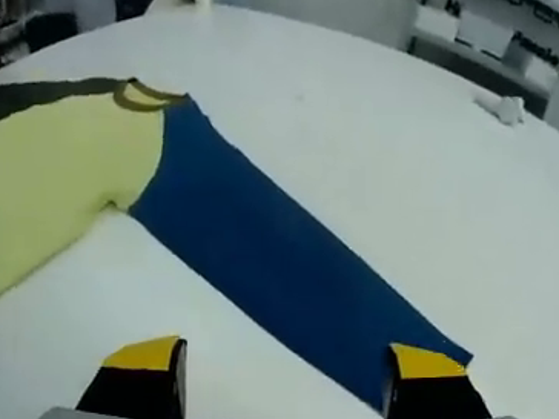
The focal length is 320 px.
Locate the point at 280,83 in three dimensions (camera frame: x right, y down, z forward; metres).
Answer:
(0.001, -0.216, 0.529)

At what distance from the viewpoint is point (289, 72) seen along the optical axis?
573 mm

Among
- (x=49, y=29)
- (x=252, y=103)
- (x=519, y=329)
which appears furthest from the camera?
(x=49, y=29)

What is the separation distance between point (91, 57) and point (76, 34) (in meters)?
2.191

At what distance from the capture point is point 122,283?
0.228 meters

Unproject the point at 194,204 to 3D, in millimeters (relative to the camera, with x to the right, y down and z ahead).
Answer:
(-79, -4, 294)

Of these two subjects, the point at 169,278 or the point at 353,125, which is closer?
the point at 169,278

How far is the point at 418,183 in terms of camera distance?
0.376 metres

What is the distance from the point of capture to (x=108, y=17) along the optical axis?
1.787 m

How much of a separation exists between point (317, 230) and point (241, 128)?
186mm

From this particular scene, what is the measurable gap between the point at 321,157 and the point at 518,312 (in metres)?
0.285

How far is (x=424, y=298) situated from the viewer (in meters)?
0.256

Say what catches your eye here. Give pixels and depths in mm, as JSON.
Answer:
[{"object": "blue sleeve", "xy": [277, 260], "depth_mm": 265}]

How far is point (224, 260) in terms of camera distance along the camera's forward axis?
0.841ft

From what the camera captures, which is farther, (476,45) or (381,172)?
(476,45)

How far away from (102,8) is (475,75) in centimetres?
279.5

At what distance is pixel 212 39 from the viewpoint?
68.6 cm

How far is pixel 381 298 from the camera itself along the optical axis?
0.823 feet
